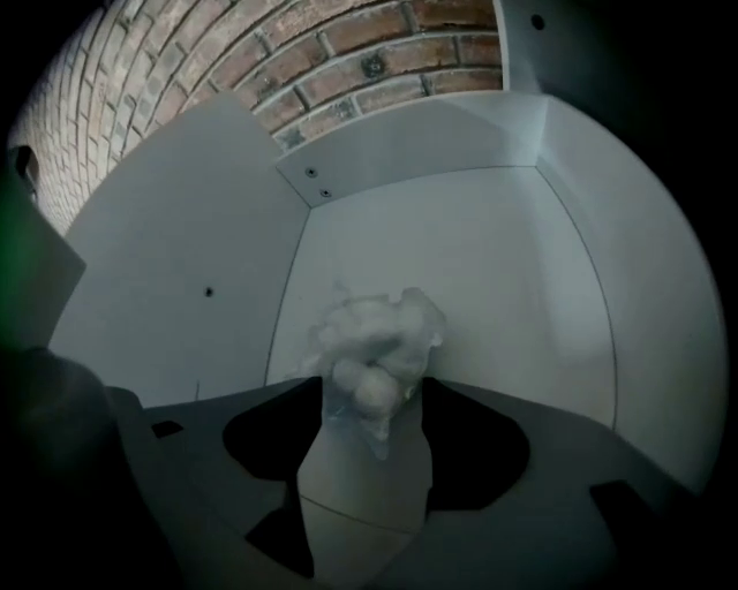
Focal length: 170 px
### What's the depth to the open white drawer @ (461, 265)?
about 11.2cm

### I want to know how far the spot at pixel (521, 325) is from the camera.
about 8.4cm

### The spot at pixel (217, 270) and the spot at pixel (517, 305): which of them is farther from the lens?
the spot at pixel (217, 270)

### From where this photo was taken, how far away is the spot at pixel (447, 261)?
about 11.7cm

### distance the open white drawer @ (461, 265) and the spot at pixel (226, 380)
about 20.9cm

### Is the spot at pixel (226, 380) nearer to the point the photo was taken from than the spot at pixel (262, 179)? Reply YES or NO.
YES

